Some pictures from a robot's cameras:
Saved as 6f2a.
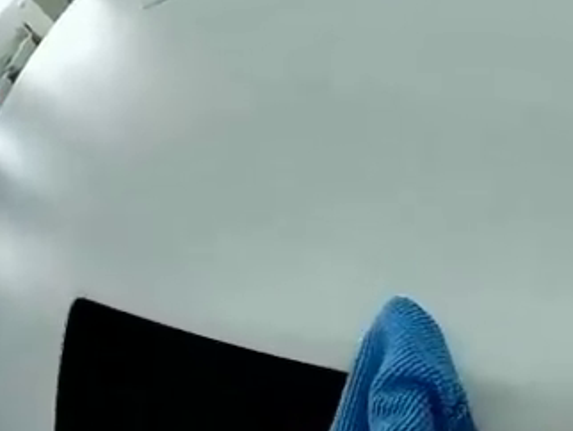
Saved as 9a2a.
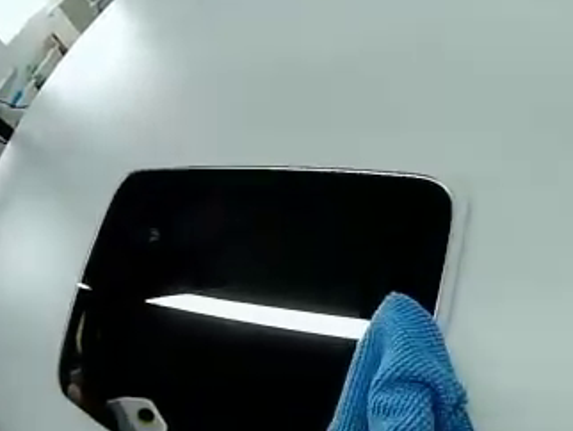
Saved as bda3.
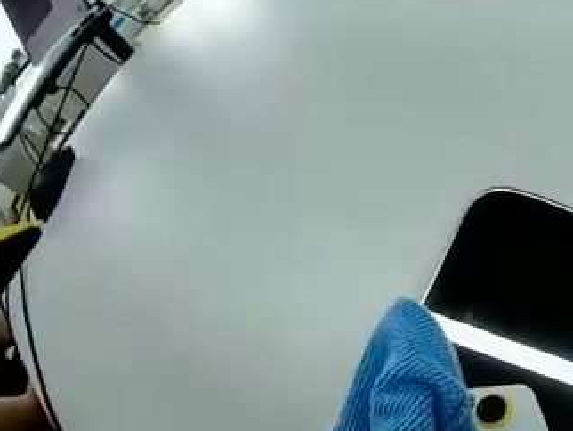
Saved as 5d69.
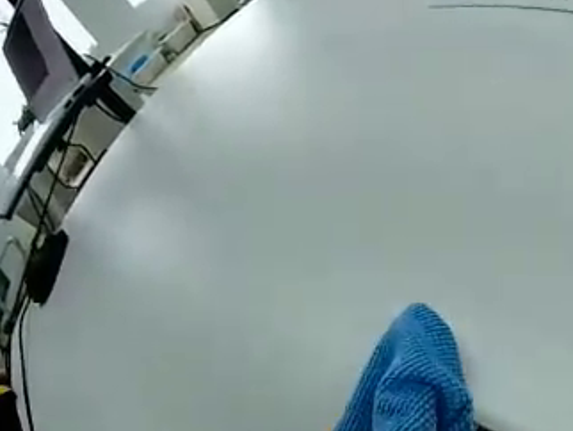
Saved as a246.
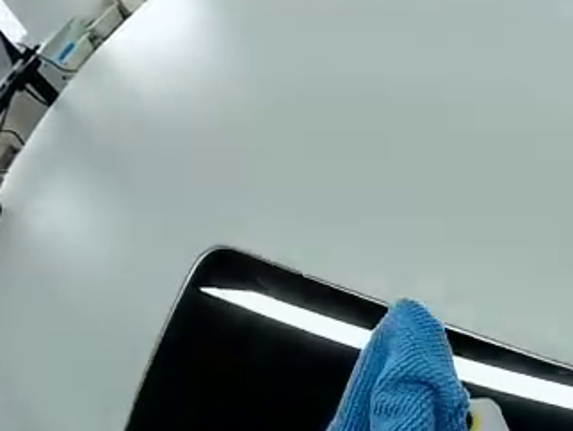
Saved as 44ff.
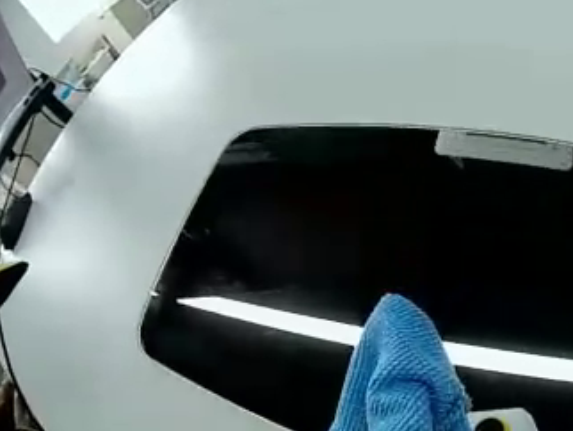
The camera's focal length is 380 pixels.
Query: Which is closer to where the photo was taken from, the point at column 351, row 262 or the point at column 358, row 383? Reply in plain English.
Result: The point at column 358, row 383 is nearer.
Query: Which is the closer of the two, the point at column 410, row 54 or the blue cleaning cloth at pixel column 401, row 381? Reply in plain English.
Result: The blue cleaning cloth at pixel column 401, row 381, by the look of it.
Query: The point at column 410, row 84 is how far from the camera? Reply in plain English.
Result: Depth: 21.7 cm.
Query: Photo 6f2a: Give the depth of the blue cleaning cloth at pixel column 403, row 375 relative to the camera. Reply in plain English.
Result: Roughly 9.4 cm.
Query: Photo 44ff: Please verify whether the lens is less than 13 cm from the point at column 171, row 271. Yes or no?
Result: No
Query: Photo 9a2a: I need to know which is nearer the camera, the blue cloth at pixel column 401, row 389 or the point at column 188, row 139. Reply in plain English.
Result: The blue cloth at pixel column 401, row 389 is closer.
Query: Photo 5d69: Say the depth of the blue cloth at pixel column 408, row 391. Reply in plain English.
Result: Roughly 9.3 cm.
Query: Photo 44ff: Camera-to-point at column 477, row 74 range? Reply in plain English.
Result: Close to 19.8 cm.
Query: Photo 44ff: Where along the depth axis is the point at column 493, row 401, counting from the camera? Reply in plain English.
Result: Around 10.2 cm.
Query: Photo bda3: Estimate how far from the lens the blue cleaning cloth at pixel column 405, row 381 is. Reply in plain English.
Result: Somewhere near 9.6 cm.
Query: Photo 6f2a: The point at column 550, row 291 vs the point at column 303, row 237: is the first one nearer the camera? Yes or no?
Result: Yes
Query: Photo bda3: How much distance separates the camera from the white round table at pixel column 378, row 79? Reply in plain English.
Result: That's 22.1 cm.
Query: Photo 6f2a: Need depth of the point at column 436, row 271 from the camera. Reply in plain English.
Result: About 13.1 cm from the camera.
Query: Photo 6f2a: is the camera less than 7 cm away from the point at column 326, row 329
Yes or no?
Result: No
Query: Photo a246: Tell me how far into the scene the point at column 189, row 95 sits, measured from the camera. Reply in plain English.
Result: Looks like 30.8 cm.
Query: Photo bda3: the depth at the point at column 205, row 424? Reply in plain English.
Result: About 16.3 cm.
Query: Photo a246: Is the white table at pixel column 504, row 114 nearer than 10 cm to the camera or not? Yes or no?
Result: No
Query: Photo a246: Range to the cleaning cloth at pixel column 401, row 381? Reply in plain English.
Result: It's about 9.2 cm away.
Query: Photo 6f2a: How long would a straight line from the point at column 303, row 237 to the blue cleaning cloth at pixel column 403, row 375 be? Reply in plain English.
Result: About 7.8 cm, straight-line.
